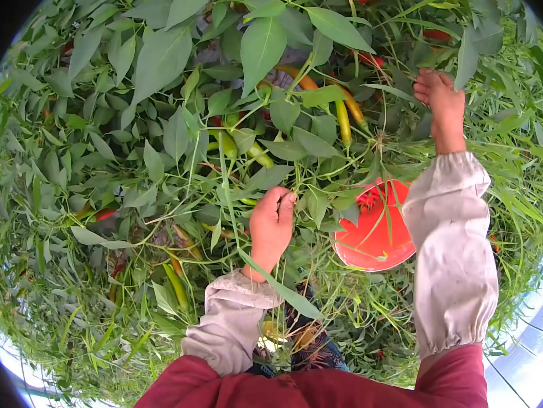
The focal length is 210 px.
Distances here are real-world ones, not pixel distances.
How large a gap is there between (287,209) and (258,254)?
90 millimetres

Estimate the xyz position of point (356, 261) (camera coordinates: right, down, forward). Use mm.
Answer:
(253, 170, 575)

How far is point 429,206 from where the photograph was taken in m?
0.217

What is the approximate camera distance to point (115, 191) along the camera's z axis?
0.396 meters

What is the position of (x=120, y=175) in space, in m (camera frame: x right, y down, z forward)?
(-0.316, -0.061, 0.350)

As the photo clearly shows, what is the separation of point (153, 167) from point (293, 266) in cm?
28.9

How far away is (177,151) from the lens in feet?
0.838

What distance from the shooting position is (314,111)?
1.069 ft

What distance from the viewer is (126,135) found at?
0.293 m

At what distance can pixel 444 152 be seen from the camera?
20.3 cm

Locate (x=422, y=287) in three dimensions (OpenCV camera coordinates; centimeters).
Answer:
(18.8, 10.4, 19.6)

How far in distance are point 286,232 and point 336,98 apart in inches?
9.30

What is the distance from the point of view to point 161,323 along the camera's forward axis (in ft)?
1.145

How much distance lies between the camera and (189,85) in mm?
243

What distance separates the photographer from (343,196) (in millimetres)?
296
